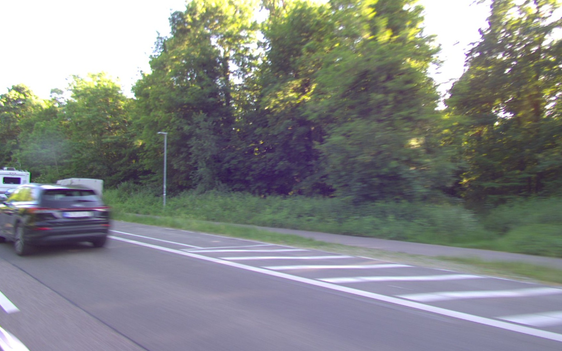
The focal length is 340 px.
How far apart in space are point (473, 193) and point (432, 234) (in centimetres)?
2907

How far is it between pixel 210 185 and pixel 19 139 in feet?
142

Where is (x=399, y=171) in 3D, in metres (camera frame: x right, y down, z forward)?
(4.83, -0.16, 13.83)

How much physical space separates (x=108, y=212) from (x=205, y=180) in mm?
20823

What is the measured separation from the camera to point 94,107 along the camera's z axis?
36.6 metres

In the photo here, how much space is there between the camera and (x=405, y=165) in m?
14.0

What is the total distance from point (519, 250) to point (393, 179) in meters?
6.18

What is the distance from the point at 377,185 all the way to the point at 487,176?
19.4 metres

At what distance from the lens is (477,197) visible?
3077 cm

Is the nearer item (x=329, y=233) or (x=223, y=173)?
(x=329, y=233)

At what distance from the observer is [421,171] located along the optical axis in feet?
45.1

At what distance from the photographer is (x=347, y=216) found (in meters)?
13.8

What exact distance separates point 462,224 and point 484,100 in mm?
19253

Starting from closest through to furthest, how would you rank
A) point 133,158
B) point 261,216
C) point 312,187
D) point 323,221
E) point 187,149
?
point 323,221 → point 261,216 → point 312,187 → point 187,149 → point 133,158

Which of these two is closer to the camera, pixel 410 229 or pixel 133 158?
pixel 410 229

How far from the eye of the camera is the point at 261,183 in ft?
80.0

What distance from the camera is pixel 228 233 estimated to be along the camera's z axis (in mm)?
11964

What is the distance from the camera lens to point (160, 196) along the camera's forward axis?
92.1 feet

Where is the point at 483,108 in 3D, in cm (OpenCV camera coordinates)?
(1860, -602, 3106)

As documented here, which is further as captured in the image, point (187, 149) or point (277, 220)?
point (187, 149)

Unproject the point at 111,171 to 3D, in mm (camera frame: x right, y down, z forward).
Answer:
(-19399, -504, 39417)

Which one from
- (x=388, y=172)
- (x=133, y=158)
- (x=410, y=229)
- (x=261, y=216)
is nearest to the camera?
(x=410, y=229)

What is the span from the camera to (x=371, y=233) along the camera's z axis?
12.2 m
